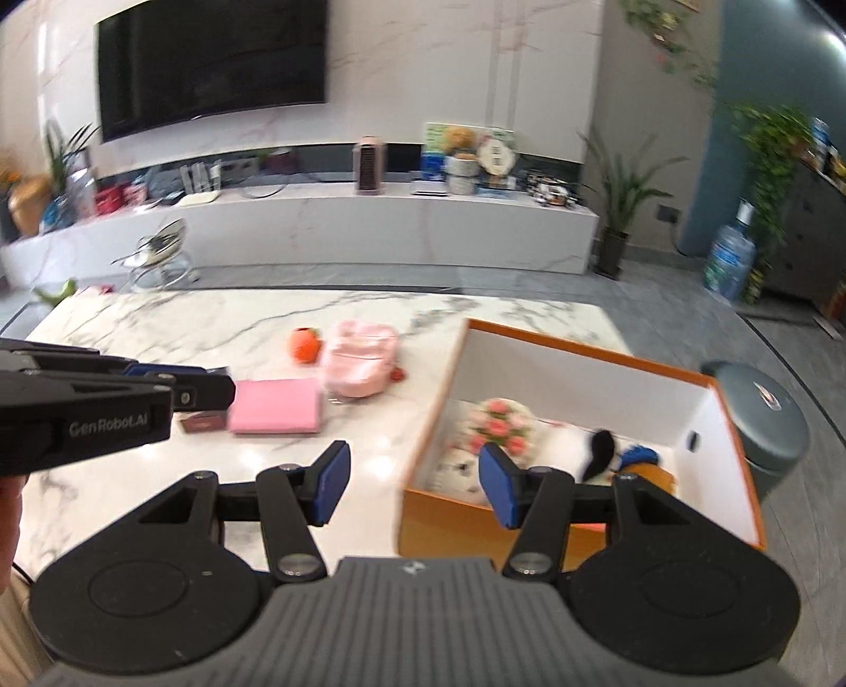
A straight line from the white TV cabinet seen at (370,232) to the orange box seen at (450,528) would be 147.8 cm long.
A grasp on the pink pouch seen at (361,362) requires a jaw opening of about 8.9 cm.
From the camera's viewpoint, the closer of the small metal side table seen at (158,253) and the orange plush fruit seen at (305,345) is the orange plush fruit.
